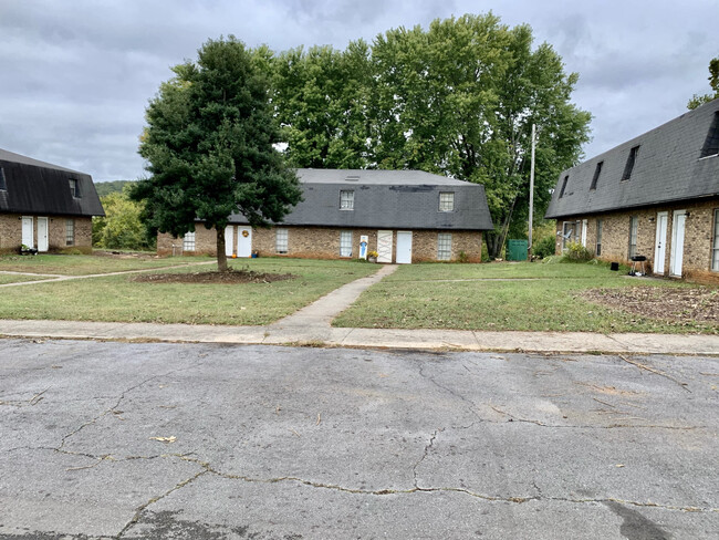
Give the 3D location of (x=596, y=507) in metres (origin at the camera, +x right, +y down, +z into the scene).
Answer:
(1.41, 1.41, 2.95)

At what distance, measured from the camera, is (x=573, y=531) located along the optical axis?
2709 mm

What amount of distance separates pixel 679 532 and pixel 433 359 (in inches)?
157

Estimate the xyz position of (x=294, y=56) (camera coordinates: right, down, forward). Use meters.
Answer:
(-5.46, -17.97, 41.94)

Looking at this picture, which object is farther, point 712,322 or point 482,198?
point 482,198

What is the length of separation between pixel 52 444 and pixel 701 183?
62.0ft

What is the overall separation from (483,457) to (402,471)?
2.12 ft

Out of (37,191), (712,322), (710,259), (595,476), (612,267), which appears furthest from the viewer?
(37,191)

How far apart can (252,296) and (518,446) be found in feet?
33.0

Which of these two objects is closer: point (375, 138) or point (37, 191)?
point (37, 191)

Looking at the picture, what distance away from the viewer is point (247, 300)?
39.7 ft

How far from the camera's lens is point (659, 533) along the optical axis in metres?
2.69

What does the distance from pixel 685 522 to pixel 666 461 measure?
32.5 inches

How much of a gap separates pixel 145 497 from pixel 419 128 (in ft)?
128

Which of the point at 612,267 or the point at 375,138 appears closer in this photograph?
the point at 612,267

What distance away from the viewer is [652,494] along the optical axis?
10.2 ft

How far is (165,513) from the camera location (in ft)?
9.39

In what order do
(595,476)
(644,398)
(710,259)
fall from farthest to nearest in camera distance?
(710,259) → (644,398) → (595,476)

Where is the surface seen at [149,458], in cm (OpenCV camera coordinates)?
(-149, 134, 354)

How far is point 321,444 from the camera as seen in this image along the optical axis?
3.83m

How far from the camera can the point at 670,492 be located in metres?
3.10

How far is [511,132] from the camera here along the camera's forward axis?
140ft

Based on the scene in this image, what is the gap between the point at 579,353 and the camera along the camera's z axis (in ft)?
22.7
